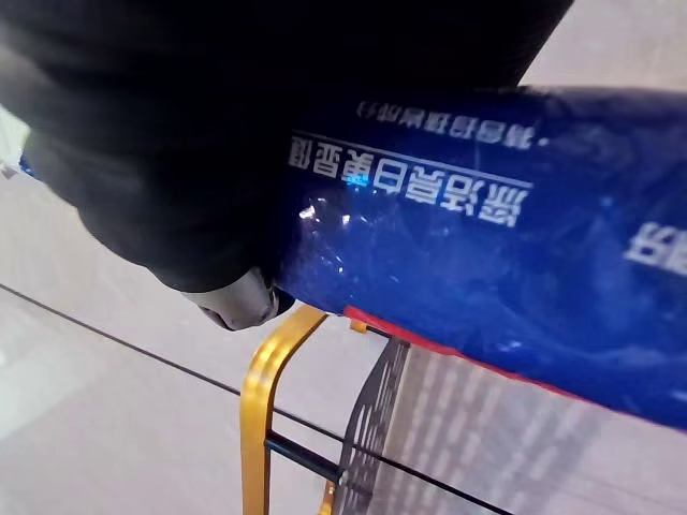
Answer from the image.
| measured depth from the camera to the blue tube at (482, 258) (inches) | 2 |
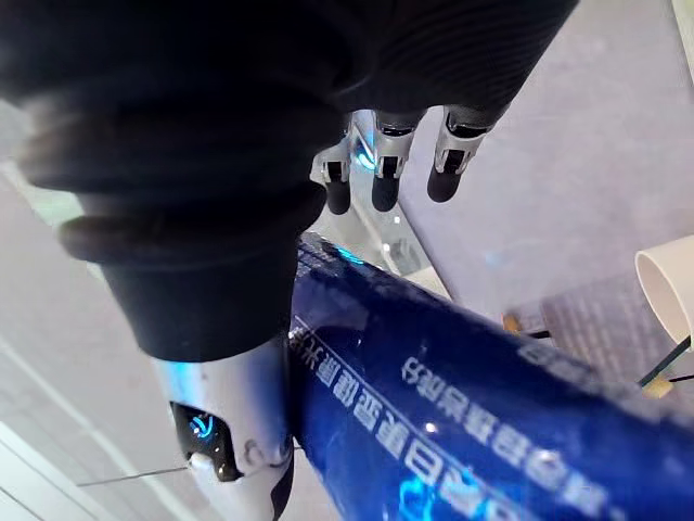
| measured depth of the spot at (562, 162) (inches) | 15 |
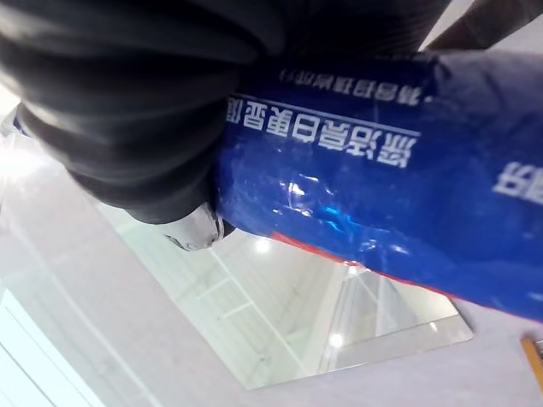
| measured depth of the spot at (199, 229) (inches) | 3 |
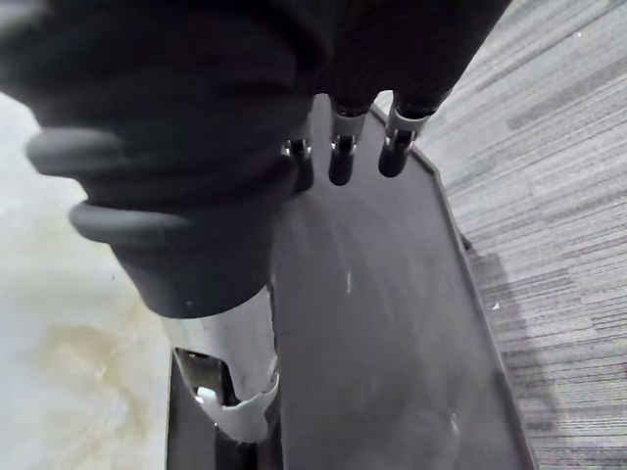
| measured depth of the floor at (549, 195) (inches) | 21 |
